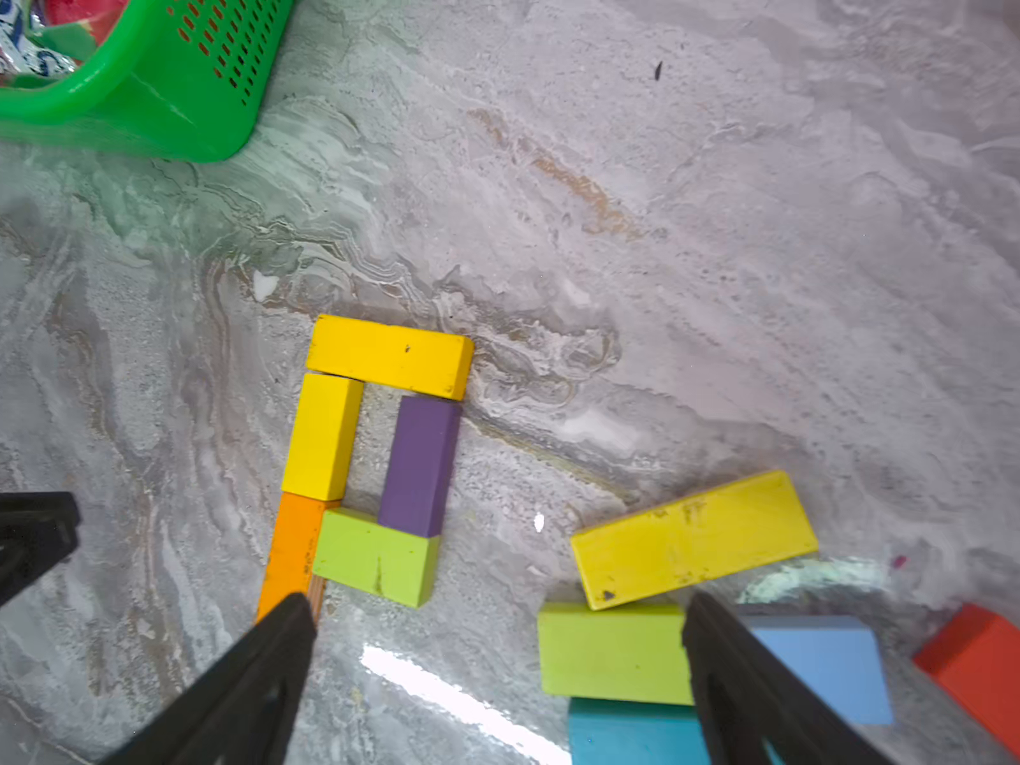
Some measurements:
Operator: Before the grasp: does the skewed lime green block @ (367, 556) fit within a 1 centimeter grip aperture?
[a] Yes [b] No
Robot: [b] No
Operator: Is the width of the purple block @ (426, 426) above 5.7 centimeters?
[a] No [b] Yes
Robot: [a] No
